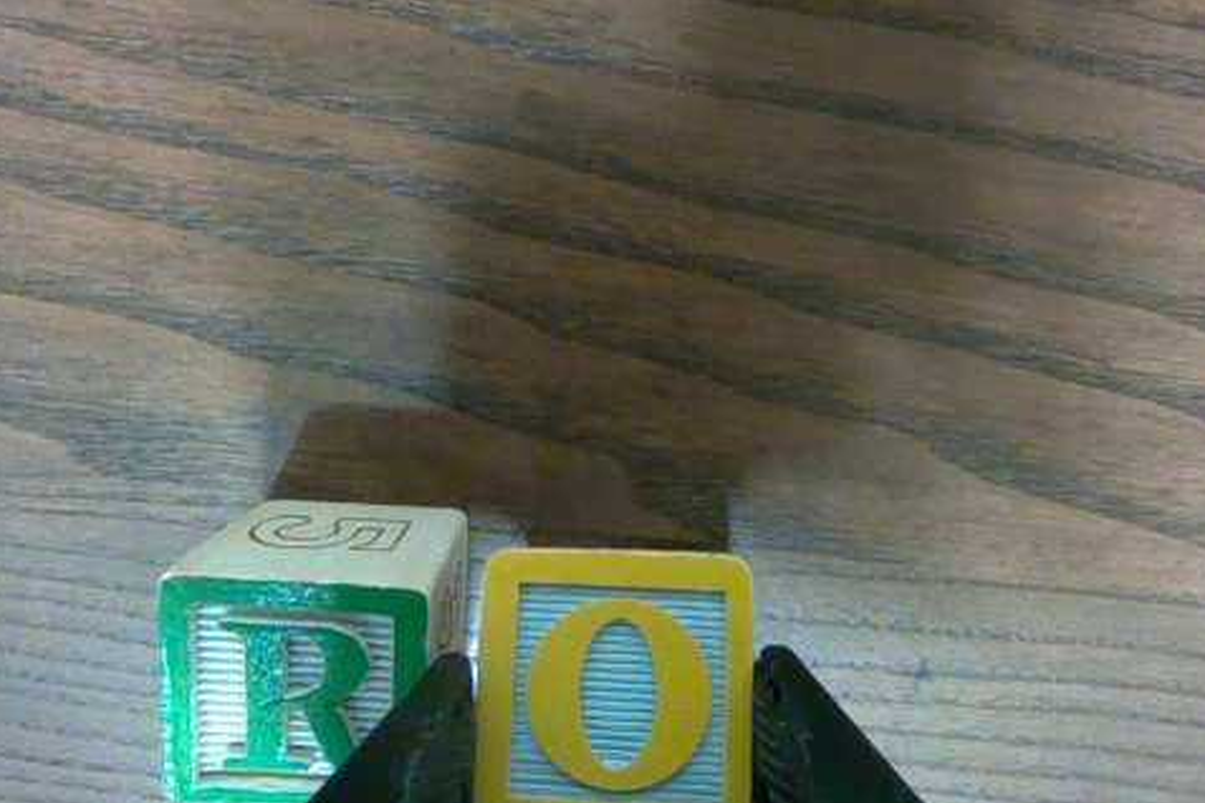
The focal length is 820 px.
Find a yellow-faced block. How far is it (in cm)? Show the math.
Location: (617, 627)
Edge pixels: (478, 691), (748, 697)
Span in pixels = √((748 − 478)² + (697 − 691)²) = 270 px
Real span ≈ 2.8 cm
Depth = focal length × real span / span in pixels = 820 × 2.8 / 270 = 8.5 cm
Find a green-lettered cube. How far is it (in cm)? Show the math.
Location: (314, 602)
Edge pixels: (163, 648), (434, 657)
Span in pixels = √((434 − 163)² + (657 − 648)²) = 271 px
Real span ≈ 3.0 cm
Depth = focal length × real span / span in pixels = 820 × 3.0 / 271 = 9.1 cm
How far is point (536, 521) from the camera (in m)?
0.119
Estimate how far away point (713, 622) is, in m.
0.087
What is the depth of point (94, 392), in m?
0.115
